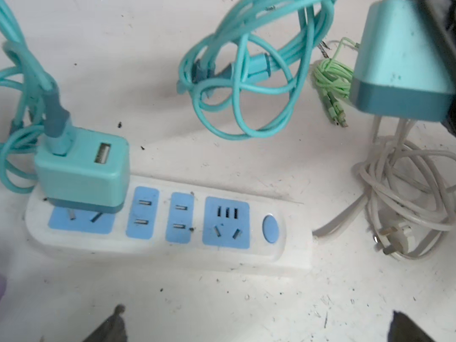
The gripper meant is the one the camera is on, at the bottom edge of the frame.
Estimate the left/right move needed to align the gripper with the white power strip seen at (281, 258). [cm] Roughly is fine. 2 centimeters to the right
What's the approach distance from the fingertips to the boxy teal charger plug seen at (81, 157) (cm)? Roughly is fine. Roughly 7 centimeters
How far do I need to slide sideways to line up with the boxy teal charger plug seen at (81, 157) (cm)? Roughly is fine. 9 centimeters to the left
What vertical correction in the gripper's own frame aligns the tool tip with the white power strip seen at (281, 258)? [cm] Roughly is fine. 6 centimeters down
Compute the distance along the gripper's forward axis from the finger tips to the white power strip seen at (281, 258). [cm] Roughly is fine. Roughly 9 centimeters
